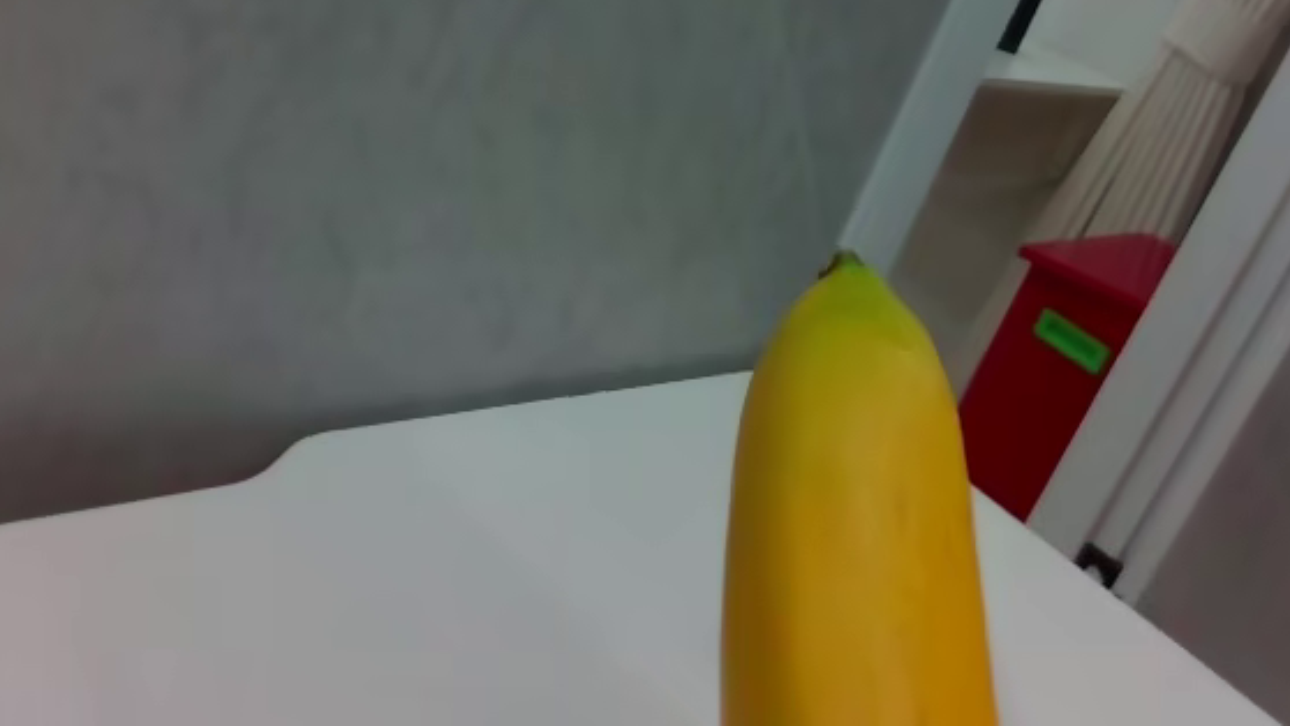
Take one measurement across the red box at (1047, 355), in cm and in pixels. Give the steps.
Real size ≈ 14.0 cm
Edges: (999, 328), (1102, 386)
Size in pixels = √((1102 - 999)² + (386 - 328)²) = 118 px
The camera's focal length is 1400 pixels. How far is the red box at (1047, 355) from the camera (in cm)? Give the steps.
Distance from the camera = focal length × real size / size in pixels = 1400 × 14.0 / 118 = 166.1 cm
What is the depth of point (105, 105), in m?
0.488
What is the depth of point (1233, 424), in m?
1.433
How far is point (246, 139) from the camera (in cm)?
53.1
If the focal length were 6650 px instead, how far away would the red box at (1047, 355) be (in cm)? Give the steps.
Distance from the camera = focal length × real size / size in pixels = 6650 × 14.0 / 118 = 789.0 cm
